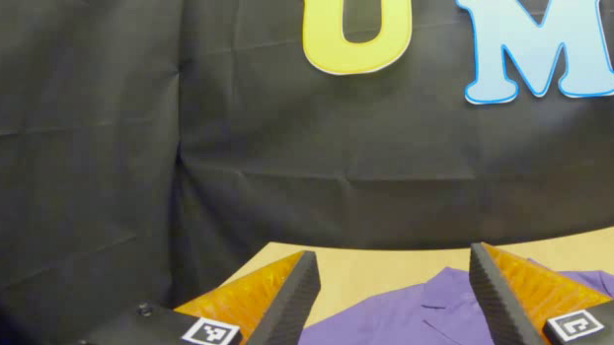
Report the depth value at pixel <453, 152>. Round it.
roughly 68 cm
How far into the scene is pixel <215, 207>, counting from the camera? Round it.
roughly 109 cm
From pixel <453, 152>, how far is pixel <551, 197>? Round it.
roughly 29 cm
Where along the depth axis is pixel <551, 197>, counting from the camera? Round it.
roughly 59 cm
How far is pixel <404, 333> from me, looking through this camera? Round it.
roughly 43 cm
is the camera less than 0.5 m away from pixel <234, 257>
no
